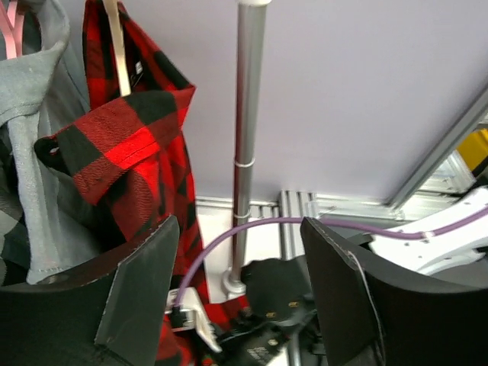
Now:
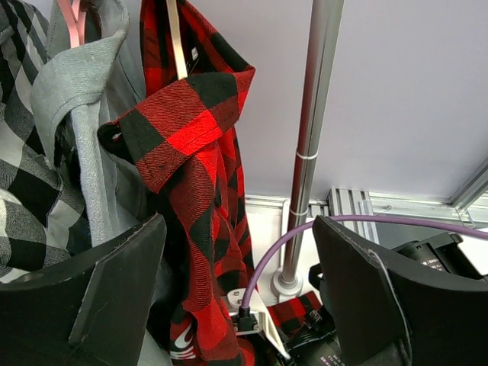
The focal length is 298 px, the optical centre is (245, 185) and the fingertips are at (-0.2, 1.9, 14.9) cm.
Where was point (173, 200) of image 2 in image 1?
[114, 210]
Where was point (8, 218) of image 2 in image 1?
out of view
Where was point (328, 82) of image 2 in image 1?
[257, 97]
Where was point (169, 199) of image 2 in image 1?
[110, 209]
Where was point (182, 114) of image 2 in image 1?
[120, 131]
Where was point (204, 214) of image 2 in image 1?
[146, 223]
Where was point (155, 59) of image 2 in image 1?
[99, 69]
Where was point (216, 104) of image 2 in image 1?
[154, 121]
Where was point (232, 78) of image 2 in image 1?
[171, 97]
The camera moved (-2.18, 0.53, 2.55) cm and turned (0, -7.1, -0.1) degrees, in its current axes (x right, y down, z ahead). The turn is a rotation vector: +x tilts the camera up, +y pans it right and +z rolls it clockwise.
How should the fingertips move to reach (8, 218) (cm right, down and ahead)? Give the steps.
Same point in image 1: out of view, so can't triangulate
Depth ≈ 18.6 cm
Right of the camera ≈ -15.0 cm
Down from the camera ≈ 2.1 cm
From the fingertips = (right, down, depth) - fingertips = (-15.0, 2.1, 18.6) - (-0.2, 1.9, 14.9) = (-14.8, 0.2, 3.7) cm
Would the fingertips close on that exact spot? no
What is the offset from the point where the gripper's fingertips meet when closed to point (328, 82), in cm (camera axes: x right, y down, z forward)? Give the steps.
Same point in image 1: (257, 97)
Lens distortion: small
With the camera's turn undone = (257, 97) rotated by (0, 7.1, 0.1) degrees = (295, 96)
Parallax in x = 295 - 328 = -33 px
Pixels from centre = 295 - 245 = 50 px
Depth = (focal length · move right - pixels from centre · move ahead) / parallax = (298 · (-2.18) - 50 · 2.55) / (-33) = (-649.64 - 127.5) / (-33) = -777.14 / (-33) = 23.5 cm
Right of the camera = (x - centre x) · depth / focal length = (328 - 245) · 23.5 / 298 = 6.5 cm
Down from the camera = (y - centre y) · depth / focal length = (82 - 185) · 23.5 / 298 = -8.1 cm
From the fingertips = (right, down, depth) - fingertips = (6.5, -8.1, 23.5) - (-0.2, 1.9, 14.9) = (6.7, -10.0, 8.6) cm
Would the fingertips close on that exact spot? no
